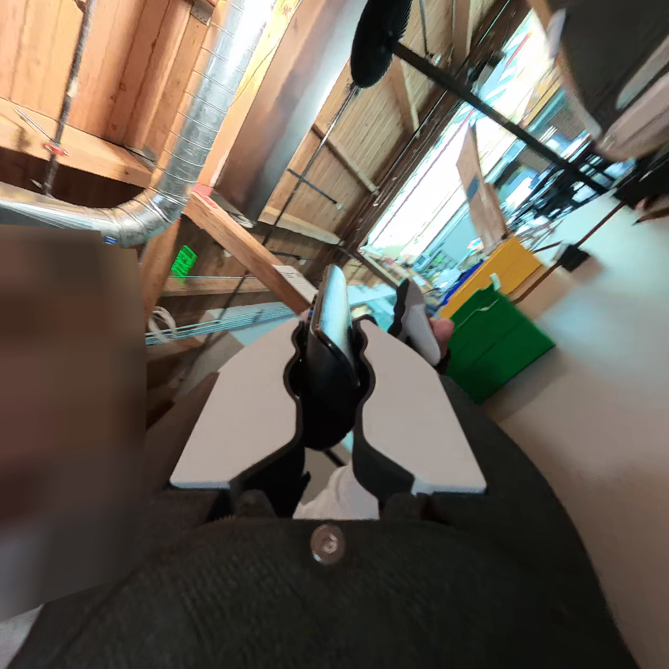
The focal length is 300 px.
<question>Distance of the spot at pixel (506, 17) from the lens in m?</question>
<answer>4.93</answer>
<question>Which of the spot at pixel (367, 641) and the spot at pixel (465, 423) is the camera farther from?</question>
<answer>spot at pixel (465, 423)</answer>
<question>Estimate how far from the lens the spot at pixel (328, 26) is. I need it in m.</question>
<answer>2.05</answer>
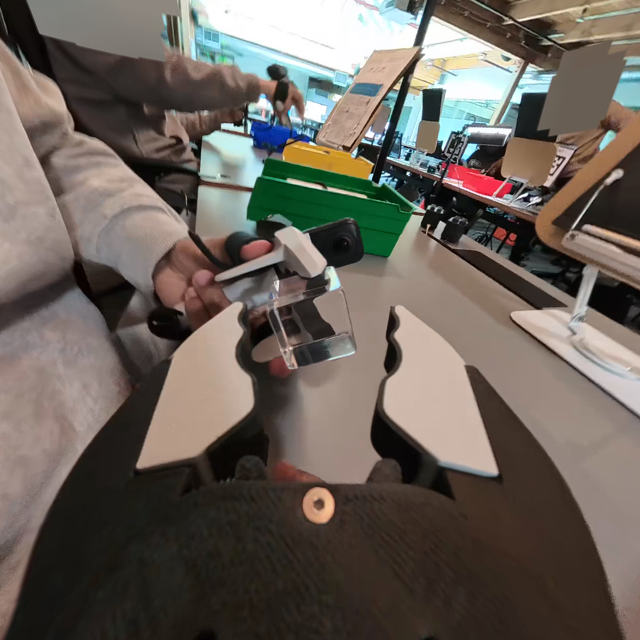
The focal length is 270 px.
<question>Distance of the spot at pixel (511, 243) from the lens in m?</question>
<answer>2.89</answer>
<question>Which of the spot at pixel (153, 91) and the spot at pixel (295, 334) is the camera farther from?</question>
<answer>spot at pixel (153, 91)</answer>
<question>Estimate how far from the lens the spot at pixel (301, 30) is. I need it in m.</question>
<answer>4.87</answer>
